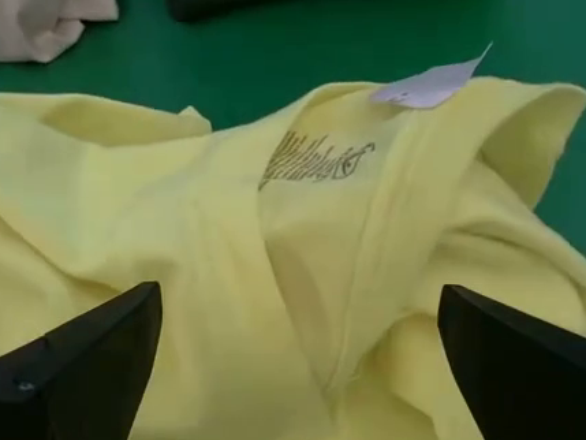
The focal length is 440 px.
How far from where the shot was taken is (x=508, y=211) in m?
0.157

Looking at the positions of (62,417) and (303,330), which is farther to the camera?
(303,330)

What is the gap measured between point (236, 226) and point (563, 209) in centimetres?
18.6

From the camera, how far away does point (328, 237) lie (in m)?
0.138

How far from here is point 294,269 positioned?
0.452 ft

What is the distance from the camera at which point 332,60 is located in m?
0.327

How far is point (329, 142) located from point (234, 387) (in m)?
0.090

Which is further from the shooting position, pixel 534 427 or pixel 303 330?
pixel 303 330

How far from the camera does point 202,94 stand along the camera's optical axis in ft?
1.023

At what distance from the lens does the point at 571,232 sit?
0.231 m

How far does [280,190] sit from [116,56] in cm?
27.6

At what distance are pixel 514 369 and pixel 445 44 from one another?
0.980 ft

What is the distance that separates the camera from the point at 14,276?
13.4 cm

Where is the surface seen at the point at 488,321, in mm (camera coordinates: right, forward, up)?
(38, 90, -20)

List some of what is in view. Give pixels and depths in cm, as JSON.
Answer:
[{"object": "cloth", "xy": [256, 252], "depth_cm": 13.3}]

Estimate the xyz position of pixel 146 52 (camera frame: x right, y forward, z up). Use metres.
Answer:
(-0.119, 0.349, 0.136)

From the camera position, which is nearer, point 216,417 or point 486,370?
point 486,370

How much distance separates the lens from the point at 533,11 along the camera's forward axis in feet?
1.130
